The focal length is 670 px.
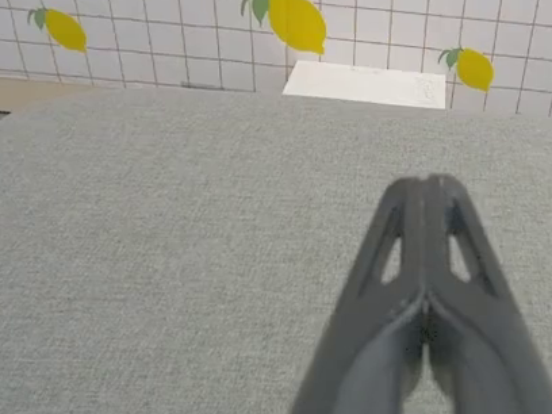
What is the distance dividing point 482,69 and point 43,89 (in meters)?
0.670

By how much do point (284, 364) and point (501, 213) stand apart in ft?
0.468

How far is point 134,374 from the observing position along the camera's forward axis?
277 millimetres

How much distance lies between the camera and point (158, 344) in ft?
0.941

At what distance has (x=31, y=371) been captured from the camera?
0.283m

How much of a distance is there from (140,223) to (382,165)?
0.443 feet

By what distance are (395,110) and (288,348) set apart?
0.713 ft

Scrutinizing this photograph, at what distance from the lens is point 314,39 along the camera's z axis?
0.951 meters

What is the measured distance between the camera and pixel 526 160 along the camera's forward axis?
1.247 feet

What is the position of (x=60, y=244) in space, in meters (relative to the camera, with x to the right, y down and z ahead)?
(-0.102, 0.017, 0.347)

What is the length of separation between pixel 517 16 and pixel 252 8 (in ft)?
1.221

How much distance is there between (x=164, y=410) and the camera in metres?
0.261

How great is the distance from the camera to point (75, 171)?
40.2cm

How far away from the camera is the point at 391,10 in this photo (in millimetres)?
896

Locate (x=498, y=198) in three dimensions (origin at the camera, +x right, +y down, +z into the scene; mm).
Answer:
(119, -5, 347)

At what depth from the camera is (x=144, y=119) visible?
0.449 metres

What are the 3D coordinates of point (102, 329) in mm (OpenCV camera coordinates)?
(-70, 50, 296)
